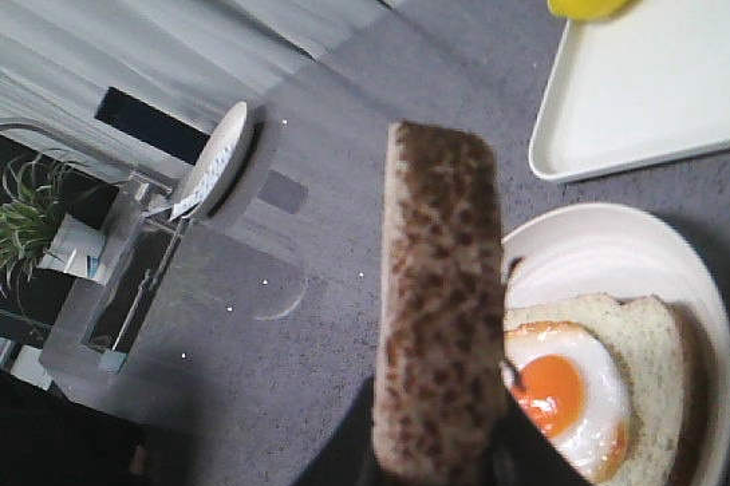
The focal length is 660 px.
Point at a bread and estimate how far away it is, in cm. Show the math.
Position in the image: (652, 344)
Opposite edges: (581, 296), (688, 483)
Apparent span = sqrt((688 - 581)^2 + (483 - 296)^2) = 215 px
Physical span ≈ 9.2 cm
Depth = focal length * physical span / apparent span = 660 * 9.2 / 215 = 28.2 cm
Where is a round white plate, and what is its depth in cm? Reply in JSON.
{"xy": [611, 249], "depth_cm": 32.5}
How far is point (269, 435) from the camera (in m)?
0.55
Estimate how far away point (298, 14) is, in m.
0.88
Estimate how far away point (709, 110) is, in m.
0.33
